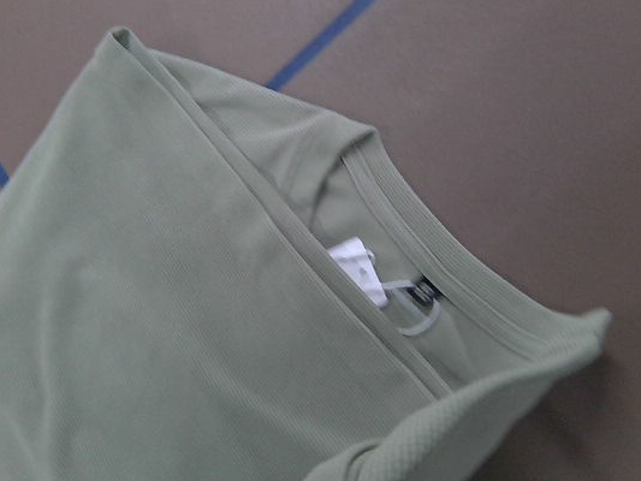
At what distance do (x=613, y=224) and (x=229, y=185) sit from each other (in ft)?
0.707

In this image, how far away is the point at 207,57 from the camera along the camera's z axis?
0.366 m

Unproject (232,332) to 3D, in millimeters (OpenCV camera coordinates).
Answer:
(-52, 55, 331)

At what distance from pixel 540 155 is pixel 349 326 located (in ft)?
0.455

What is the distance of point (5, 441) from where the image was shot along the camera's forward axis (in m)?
0.362

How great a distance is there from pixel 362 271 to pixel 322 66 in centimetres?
13.0

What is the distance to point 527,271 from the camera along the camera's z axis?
29.0 centimetres

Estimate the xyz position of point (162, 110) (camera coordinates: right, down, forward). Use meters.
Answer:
(-0.105, -0.087, 0.368)

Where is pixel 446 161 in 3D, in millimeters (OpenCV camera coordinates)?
(70, -44, 311)

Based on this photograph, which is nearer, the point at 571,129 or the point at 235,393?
the point at 571,129

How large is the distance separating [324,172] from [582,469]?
20.3 cm

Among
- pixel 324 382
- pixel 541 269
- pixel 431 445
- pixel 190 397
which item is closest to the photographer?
pixel 431 445

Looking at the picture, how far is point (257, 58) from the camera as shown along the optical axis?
0.356 meters

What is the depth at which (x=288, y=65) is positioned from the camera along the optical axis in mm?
349

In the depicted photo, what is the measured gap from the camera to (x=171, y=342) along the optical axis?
1.116 feet

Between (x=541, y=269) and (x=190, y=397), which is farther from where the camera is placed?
(x=190, y=397)

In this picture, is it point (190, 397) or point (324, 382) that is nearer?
point (324, 382)

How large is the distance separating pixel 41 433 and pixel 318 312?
0.202 metres

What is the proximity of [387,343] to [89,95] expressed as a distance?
0.267 metres

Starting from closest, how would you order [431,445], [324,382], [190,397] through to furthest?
[431,445], [324,382], [190,397]

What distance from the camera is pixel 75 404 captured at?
0.353 m

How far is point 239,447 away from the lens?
0.320 meters

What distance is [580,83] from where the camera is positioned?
300mm
